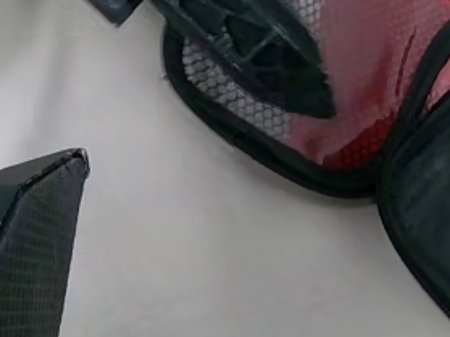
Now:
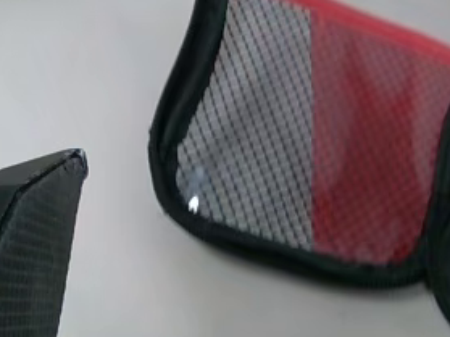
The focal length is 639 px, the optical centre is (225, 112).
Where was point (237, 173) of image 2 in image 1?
hidden
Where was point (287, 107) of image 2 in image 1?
hidden
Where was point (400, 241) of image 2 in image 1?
[360, 151]
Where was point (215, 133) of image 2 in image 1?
hidden
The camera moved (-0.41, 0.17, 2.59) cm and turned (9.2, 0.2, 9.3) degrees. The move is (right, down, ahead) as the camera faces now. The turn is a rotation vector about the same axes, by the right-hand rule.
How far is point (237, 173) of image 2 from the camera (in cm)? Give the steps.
Match in image 1: hidden, so can't triangulate
Depth by eye ≈ 24.5 cm
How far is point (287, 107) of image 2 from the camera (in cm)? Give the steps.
Match in image 1: hidden, so can't triangulate
Depth by eye ≈ 26.1 cm
